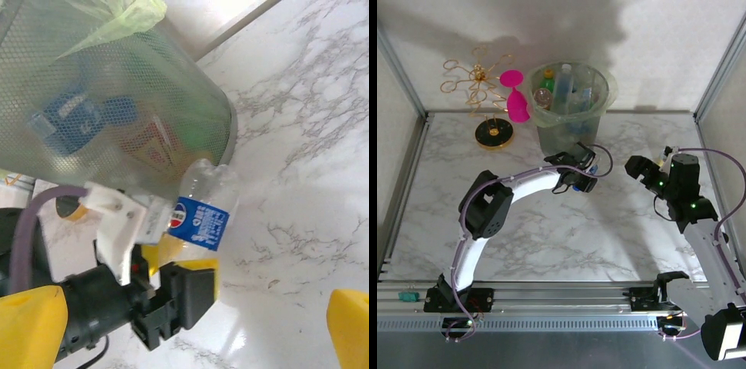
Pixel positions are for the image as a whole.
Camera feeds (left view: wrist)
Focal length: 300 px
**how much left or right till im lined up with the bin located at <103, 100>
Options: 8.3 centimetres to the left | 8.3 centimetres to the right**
8.3 centimetres to the left

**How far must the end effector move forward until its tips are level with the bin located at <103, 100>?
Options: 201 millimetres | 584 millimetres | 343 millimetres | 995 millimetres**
201 millimetres

